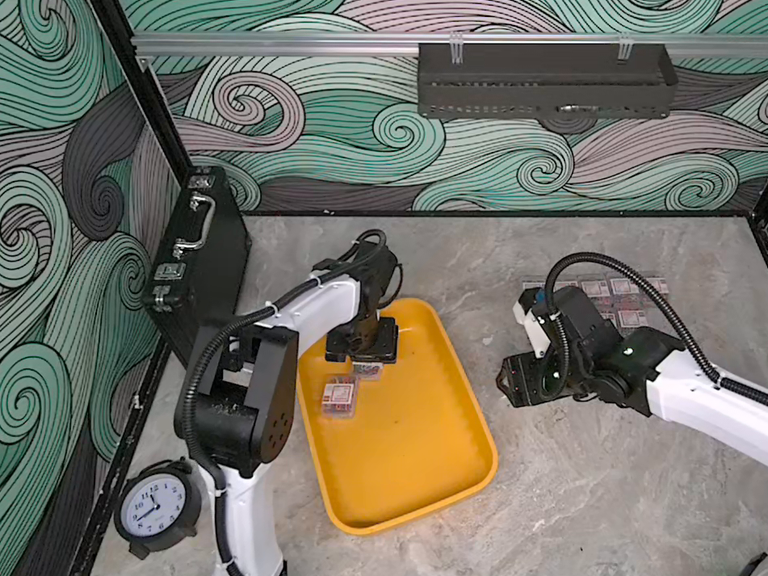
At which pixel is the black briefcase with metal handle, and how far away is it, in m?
(192, 296), 0.868 m
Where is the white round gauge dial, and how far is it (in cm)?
(157, 505), 82.9 cm
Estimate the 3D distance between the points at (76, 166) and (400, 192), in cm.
57.6
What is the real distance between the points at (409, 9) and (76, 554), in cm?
97.2
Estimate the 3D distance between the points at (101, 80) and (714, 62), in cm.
101.6
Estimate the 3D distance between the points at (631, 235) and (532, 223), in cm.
20.5
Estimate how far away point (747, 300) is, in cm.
109.9
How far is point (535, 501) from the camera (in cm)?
85.9
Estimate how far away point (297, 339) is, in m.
0.551
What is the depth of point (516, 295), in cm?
110.2
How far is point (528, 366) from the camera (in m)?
0.745
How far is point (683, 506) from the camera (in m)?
0.853
